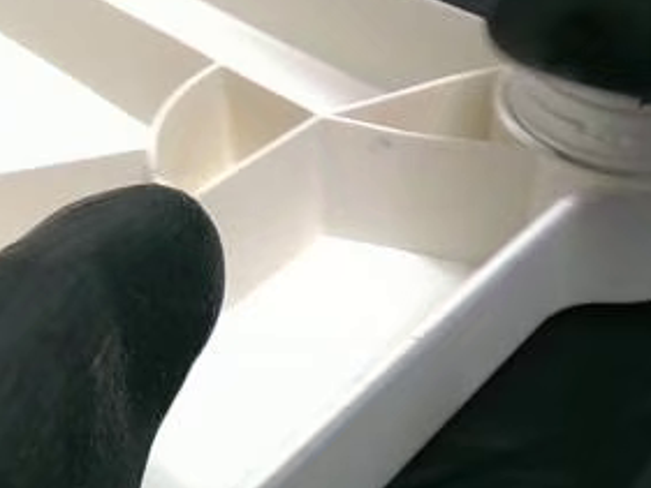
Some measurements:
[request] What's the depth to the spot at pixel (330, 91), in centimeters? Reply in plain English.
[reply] The z-distance from the camera to the spot at pixel (330, 91) is 23.4 centimeters.
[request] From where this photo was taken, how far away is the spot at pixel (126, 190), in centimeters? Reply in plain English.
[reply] The spot at pixel (126, 190) sits 9.8 centimeters from the camera.
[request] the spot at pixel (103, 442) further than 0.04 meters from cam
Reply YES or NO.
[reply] YES.
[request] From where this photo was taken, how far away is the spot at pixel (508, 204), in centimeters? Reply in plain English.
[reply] Measured from the camera, the spot at pixel (508, 204) is 17.6 centimeters away.
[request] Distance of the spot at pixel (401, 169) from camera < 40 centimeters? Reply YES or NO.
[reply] YES.
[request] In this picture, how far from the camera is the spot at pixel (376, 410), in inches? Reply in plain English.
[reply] The estimated depth of the spot at pixel (376, 410) from the camera is 5.5 inches.
